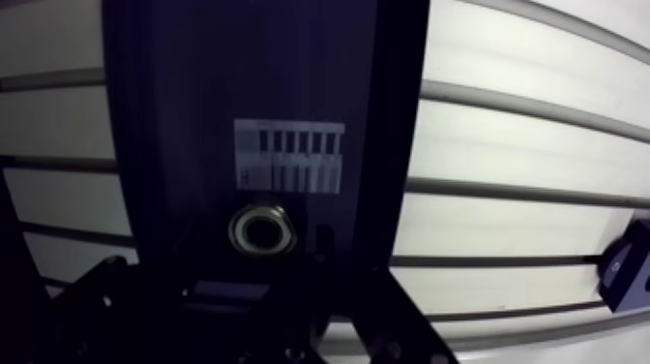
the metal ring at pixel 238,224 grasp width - 1.2 inches
